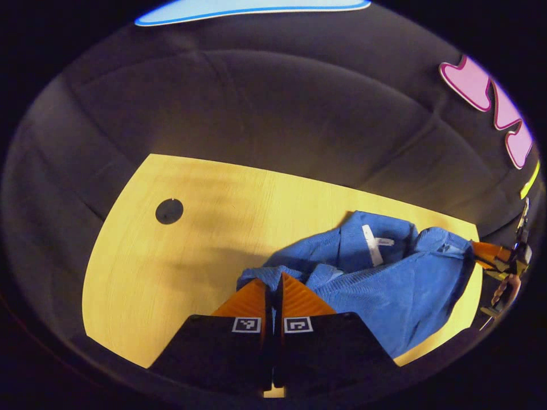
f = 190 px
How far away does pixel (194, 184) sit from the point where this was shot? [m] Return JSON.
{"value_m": 0.335}
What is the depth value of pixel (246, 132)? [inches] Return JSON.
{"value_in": 10.5}
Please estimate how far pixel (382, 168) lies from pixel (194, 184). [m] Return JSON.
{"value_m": 0.362}
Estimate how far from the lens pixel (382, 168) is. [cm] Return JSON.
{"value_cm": 29.1}
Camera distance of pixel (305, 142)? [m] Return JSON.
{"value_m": 0.270}
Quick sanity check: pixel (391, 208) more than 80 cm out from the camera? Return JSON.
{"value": false}
